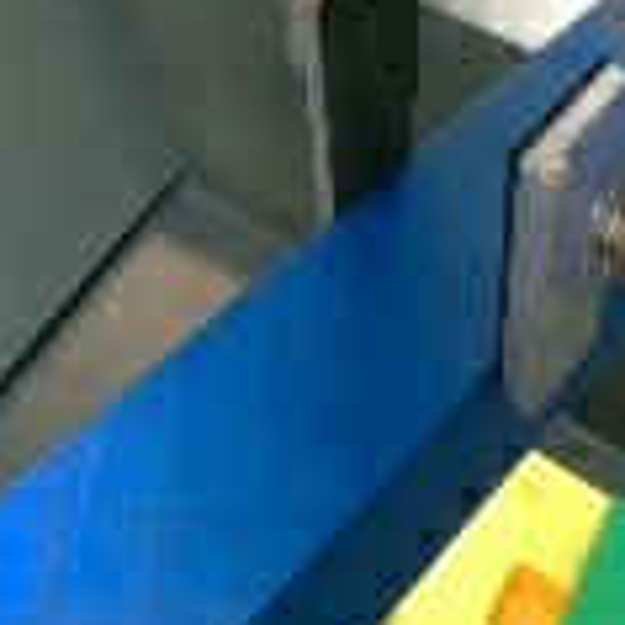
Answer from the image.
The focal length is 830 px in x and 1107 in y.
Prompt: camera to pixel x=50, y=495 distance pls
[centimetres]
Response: Pixel x=50, y=495 sits about 13.3 cm away.

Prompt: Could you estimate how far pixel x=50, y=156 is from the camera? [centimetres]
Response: About 57.6 cm from the camera.

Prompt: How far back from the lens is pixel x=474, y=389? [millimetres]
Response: It's roughly 142 mm from the lens.

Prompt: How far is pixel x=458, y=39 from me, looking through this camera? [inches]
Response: That's 17.2 in.

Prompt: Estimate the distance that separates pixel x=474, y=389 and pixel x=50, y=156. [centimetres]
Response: About 48.5 cm apart.

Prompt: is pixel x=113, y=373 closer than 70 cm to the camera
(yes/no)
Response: Yes.

